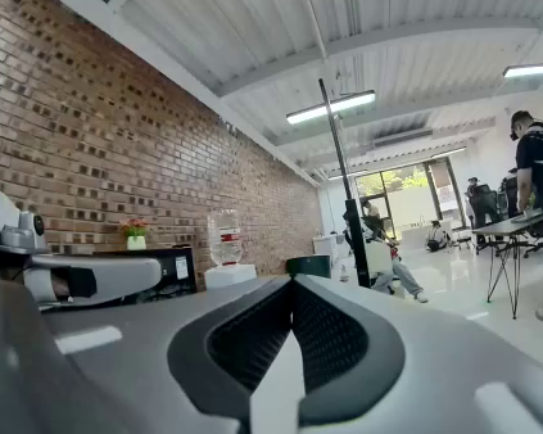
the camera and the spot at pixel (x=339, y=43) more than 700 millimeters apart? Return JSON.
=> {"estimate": true}
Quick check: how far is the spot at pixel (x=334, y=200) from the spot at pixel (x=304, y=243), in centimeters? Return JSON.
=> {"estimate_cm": 143.1}
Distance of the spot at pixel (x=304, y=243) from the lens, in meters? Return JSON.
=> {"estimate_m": 3.531}
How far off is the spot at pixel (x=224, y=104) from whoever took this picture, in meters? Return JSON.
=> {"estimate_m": 1.843}
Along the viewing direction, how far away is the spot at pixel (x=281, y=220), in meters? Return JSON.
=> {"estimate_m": 2.789}
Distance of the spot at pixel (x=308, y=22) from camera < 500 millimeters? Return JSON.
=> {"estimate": false}
